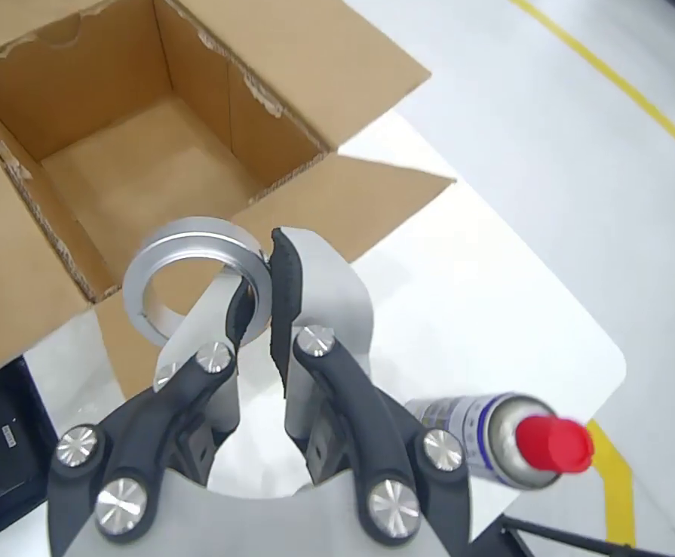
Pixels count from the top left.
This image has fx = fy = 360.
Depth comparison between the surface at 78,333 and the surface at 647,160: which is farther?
surface at 647,160
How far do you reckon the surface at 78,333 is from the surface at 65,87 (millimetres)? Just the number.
292
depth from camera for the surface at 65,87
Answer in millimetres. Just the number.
358
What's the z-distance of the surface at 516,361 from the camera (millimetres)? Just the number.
467
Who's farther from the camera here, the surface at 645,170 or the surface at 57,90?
surface at 645,170
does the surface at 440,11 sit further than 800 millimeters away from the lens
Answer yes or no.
yes
